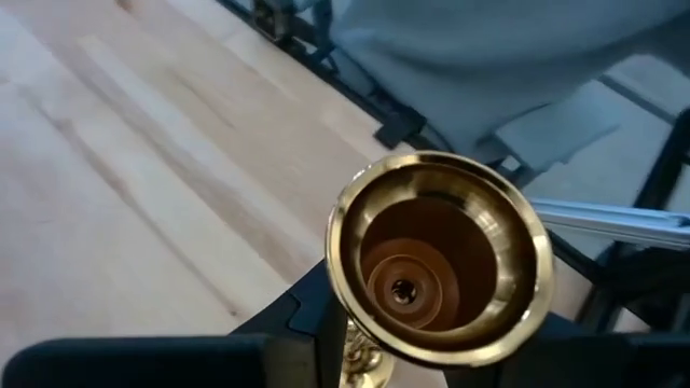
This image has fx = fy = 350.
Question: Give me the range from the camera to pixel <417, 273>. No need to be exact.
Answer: 8 centimetres.

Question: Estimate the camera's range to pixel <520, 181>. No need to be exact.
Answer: 37 centimetres.

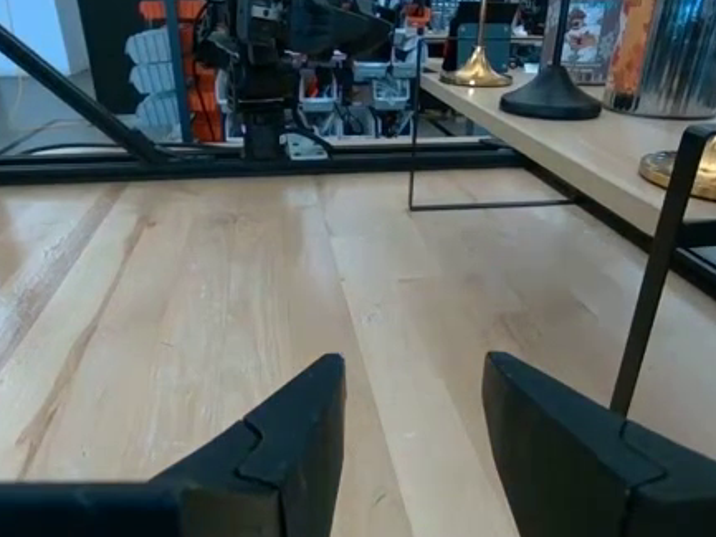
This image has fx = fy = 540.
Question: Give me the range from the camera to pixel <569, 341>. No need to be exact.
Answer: 38 centimetres.

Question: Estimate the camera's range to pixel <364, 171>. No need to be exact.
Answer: 74 centimetres.

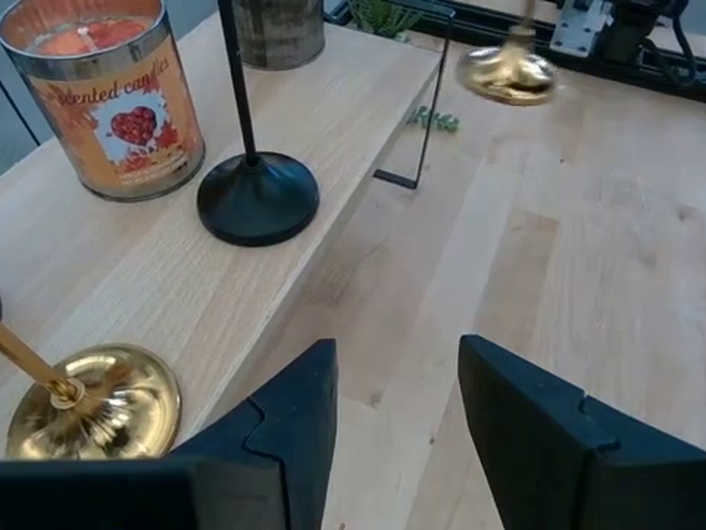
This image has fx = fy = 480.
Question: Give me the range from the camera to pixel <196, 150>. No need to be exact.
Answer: 28 centimetres.

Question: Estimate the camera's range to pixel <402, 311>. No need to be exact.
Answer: 41 centimetres.

